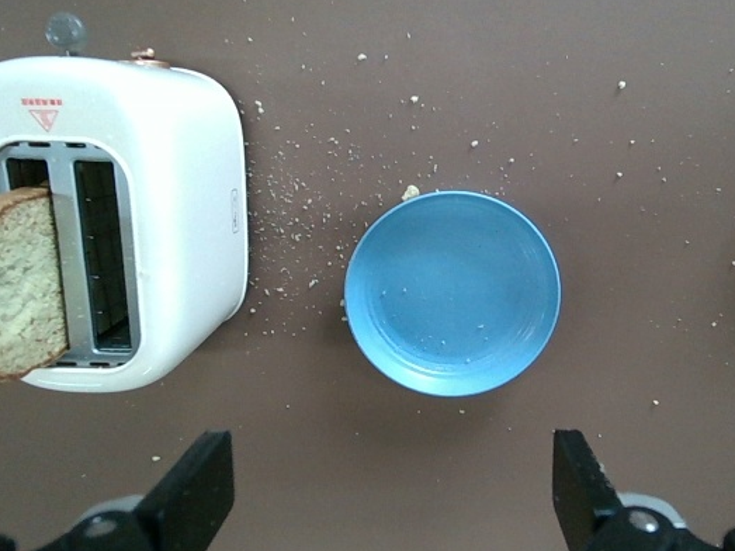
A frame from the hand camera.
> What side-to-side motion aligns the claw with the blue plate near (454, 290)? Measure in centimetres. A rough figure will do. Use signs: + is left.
-3
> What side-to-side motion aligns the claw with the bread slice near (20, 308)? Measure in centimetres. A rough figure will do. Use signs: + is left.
24
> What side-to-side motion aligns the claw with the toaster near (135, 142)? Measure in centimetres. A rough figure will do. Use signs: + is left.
17
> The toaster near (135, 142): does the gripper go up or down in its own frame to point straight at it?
up
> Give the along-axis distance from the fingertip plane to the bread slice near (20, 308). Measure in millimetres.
161
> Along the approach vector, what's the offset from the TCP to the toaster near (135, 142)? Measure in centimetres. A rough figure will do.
18
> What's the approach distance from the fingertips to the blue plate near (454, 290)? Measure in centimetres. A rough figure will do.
35
